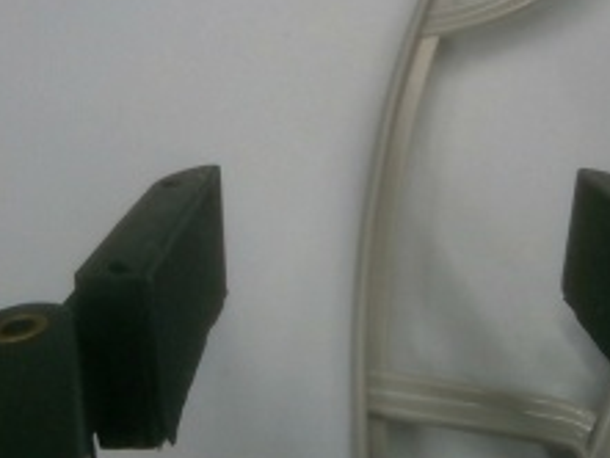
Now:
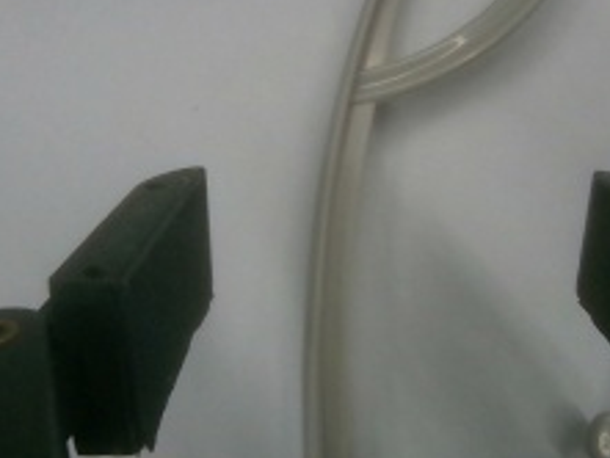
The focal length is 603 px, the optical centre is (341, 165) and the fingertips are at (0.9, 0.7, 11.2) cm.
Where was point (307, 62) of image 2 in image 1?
[384, 1]
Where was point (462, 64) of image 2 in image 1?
[518, 9]
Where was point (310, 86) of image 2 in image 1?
[384, 22]
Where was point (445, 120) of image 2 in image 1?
[498, 57]
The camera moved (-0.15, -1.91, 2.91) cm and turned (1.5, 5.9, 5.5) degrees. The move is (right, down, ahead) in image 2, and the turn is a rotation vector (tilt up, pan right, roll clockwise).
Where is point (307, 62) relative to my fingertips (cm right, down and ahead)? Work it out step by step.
In image 1: (384, 1)
Lens distortion: small
Corrected for the turn = (384, 1) rotated by (-1.5, -5.9, -5.5) degrees = (307, 18)
Shift in y = 18 - 62 = -44 px
Pixels from centre = 18 - 165 = -147 px
Depth = (focal length × move down - pixels from centre × move ahead) / shift = (603 × (-1.91) - (-147) × 2.91) / (-44) = (-1151.73 - (-427.77)) / (-44) = -723.96 / (-44) = 16.5 cm
Right of the camera = (x - centre x) × depth / focal length = (307 - 341) × 16.5 / 603 = -0.9 cm
Down from the camera = (y - centre y) × depth / focal length = (62 - 165) × 16.5 / 603 = -2.8 cm
From the fingertips = (right, down, depth) - fingertips = (-0.9, -2.8, 16.5) - (0.9, 0.7, 11.2) = (-1.8, -3.5, 5.3) cm
If I closed now, would that point be between the fingertips? no
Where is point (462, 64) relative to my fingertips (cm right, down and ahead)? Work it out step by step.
In image 1: (518, 9)
Lens distortion: small
Corrected for the turn = (518, 9) rotated by (-1.5, -5.9, -5.5) degrees = (437, 16)
Shift in y = 16 - 64 = -48 px
Pixels from centre = 16 - 165 = -149 px
Depth = (focal length × move down - pixels from centre × move ahead) / shift = (603 × (-1.91) - (-149) × 2.91) / (-48) = (-1151.73 - (-433.59)) / (-48) = -718.14 / (-48) = 15.0 cm
Right of the camera = (x - centre x) × depth / focal length = (462 - 341) × 15.0 / 603 = 3.0 cm
Down from the camera = (y - centre y) × depth / focal length = (64 - 165) × 15.0 / 603 = -2.5 cm
From the fingertips = (right, down, depth) - fingertips = (3.0, -2.5, 15.0) - (0.9, 0.7, 11.2) = (2.1, -3.2, 3.8) cm
If I closed now, would that point be between the fingertips? no
